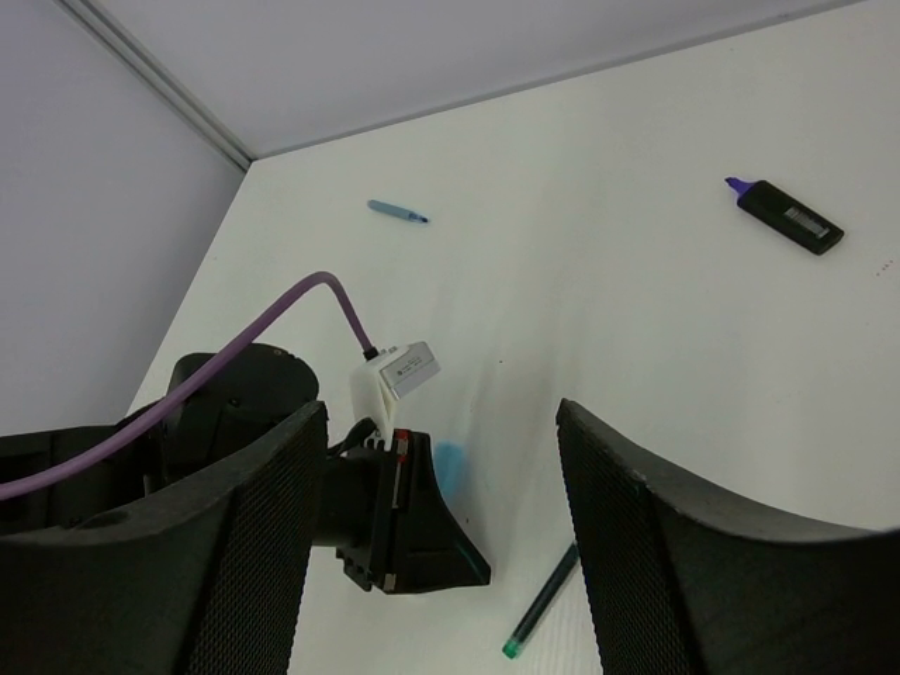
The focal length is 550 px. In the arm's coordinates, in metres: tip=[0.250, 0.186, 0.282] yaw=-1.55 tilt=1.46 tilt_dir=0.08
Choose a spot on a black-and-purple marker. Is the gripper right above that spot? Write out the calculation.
Black-and-purple marker: pixel (774, 207)
Going straight down, the gripper lands at: (645, 576)
Error right in the picture ≈ 0.147 m
Error up in the picture ≈ 0.242 m
Picture right, in the arm's axes = (cos(yaw), sin(yaw)) = (cos(-1.55), sin(-1.55)) = (0.021, -1.000)
Picture up, in the arm's axes = (-sin(yaw), cos(yaw)) = (1.000, 0.021)
Move = error right · picture right + error up · picture up = 0.147 · (0.021, -1.000) + 0.242 · (1.000, 0.021) = (0.245, -0.142) m
Target = tip + move = (0.250, 0.186) + (0.245, -0.142) = (0.495, 0.044) m
Length of the move = √(0.245² + (-0.142)²) = 0.283 m
Lined up (within 0.02 m)? 0.283 ≥ 0.02, so no
